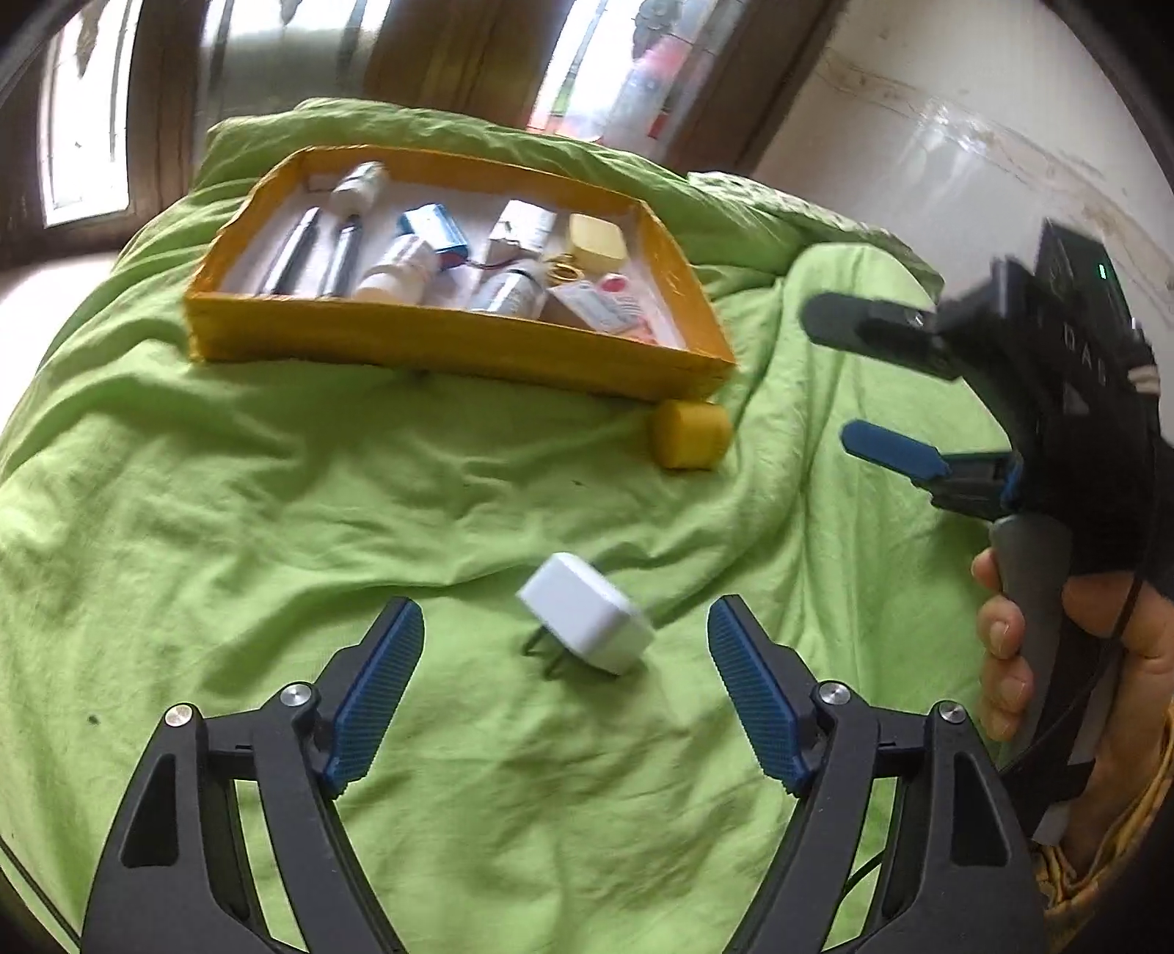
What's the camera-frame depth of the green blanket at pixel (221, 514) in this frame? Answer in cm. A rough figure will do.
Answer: About 14 cm
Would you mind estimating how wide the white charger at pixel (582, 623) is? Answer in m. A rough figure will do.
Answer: About 0.03 m
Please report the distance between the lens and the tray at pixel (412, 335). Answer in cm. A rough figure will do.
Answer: About 20 cm
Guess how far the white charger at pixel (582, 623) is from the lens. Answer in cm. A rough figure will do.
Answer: About 14 cm
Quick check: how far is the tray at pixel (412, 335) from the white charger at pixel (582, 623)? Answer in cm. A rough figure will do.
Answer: About 15 cm
